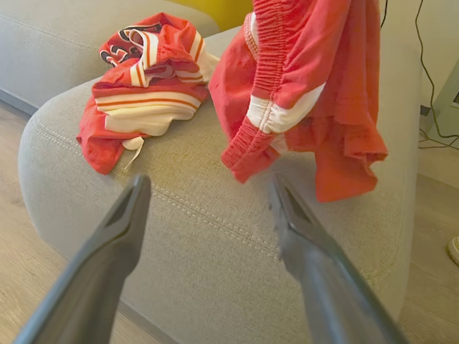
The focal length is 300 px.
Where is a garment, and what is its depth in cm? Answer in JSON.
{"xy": [150, 92], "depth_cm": 36.5}
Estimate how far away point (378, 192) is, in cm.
34.6
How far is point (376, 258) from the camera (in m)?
0.289
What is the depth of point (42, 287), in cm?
55.0
